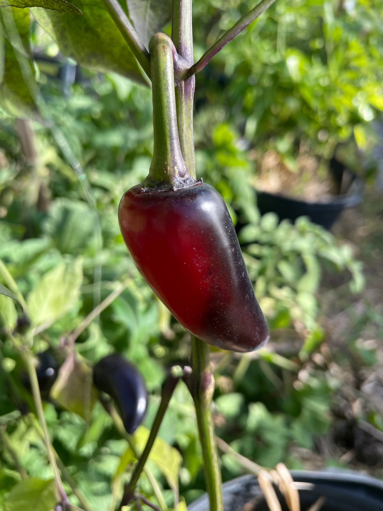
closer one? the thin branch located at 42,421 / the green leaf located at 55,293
The thin branch
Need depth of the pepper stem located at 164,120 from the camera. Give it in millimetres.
139 millimetres
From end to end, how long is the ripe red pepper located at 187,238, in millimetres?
85 millimetres
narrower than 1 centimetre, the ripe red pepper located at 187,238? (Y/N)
N
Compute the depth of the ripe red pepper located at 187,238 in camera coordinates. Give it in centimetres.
14.4 centimetres
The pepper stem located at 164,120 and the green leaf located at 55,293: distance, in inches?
6.0 inches
